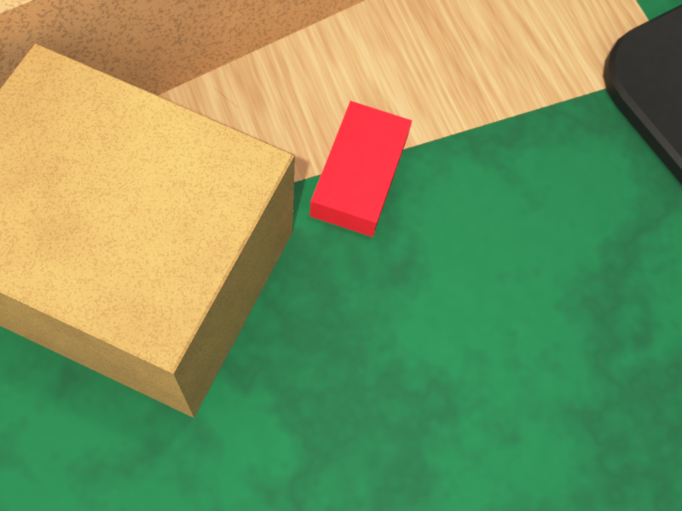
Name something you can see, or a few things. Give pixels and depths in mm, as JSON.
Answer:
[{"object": "block", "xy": [360, 169], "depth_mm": 309}]

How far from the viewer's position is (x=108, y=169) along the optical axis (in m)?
0.248

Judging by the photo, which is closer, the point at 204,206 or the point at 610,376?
the point at 204,206

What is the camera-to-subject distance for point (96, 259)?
0.236 m

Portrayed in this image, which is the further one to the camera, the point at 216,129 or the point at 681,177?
the point at 681,177

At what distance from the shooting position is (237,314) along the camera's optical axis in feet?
0.904

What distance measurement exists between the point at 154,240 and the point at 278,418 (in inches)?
3.22

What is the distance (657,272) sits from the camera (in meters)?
0.315

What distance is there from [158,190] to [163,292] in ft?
0.109

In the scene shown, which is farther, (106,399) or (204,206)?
(106,399)

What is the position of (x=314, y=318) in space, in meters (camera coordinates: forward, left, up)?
(0.298, 0.010, -0.023)

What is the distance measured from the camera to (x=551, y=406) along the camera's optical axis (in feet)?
0.955

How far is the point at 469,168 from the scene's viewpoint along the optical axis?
0.327 m

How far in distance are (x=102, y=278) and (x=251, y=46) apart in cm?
14.3

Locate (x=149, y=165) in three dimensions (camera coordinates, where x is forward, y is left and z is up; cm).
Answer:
(24.9, 5.9, 2.8)

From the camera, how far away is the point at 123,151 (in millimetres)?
251

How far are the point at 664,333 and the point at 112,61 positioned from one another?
0.229 metres

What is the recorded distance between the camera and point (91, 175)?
247mm
